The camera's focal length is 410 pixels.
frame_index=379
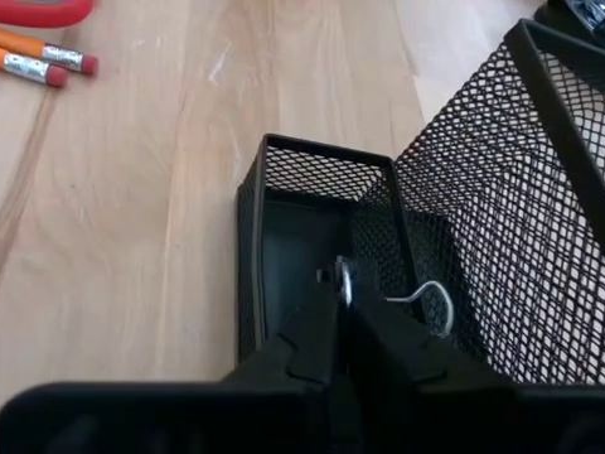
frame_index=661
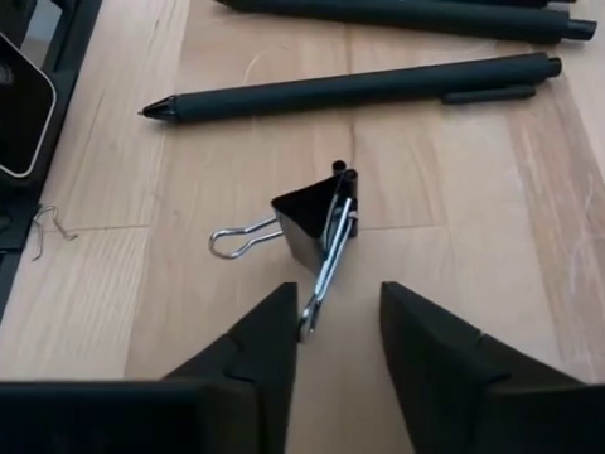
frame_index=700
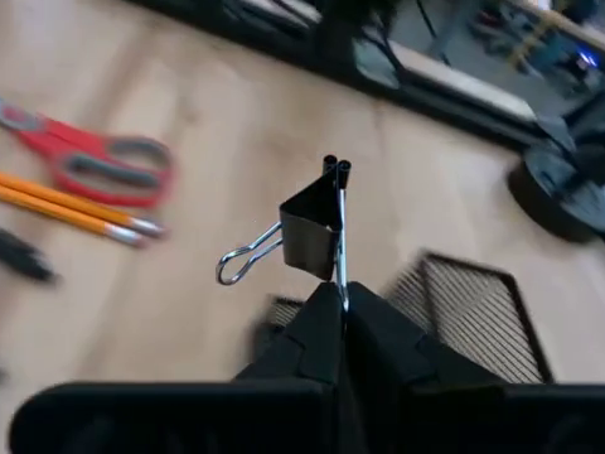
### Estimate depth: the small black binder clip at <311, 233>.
approx. 0.109 m

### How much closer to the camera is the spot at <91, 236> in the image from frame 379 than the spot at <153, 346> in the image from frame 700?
0.072 m

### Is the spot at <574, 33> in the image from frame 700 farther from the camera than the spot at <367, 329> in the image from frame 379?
yes

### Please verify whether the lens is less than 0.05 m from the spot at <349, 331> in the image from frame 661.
no

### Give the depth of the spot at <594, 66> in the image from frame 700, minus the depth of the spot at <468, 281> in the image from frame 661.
3.254 m

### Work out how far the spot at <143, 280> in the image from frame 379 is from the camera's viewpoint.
approx. 0.137 m

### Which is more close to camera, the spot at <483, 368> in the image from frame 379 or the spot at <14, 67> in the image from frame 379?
the spot at <483, 368> in the image from frame 379

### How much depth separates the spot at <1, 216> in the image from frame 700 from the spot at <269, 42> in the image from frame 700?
approx. 0.207 m

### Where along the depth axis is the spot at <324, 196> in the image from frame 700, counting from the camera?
approx. 0.110 m

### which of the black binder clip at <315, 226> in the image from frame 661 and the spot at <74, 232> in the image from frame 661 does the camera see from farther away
the spot at <74, 232> in the image from frame 661

